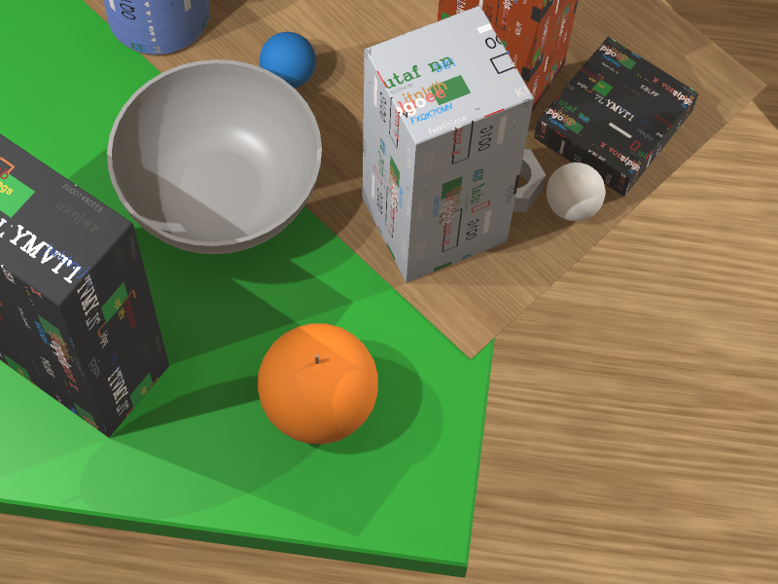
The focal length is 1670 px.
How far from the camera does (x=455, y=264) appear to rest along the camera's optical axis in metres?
1.13

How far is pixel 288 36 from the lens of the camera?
116.3 cm

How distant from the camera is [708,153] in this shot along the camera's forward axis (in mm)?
2062

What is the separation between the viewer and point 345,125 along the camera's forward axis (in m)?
1.18

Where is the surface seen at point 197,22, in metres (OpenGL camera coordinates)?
(-0.136, 0.191, -1.187)

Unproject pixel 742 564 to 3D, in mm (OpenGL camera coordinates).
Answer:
(390, -300, -1841)

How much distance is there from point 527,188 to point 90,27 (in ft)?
1.12

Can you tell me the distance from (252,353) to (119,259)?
0.646 ft

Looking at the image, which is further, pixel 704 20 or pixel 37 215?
pixel 704 20

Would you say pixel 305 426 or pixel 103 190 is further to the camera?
pixel 103 190

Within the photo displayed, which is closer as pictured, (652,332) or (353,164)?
(353,164)

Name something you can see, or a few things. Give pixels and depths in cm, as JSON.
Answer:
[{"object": "box", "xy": [442, 141], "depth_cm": 97.0}, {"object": "ball", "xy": [576, 192], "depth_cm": 111.6}]

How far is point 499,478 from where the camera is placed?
1877 mm

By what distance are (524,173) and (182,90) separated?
0.24m

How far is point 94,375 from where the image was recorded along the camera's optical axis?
3.254ft

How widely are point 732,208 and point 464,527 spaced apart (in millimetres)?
1071

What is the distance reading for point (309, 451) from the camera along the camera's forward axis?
1075mm

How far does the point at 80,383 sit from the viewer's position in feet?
3.30
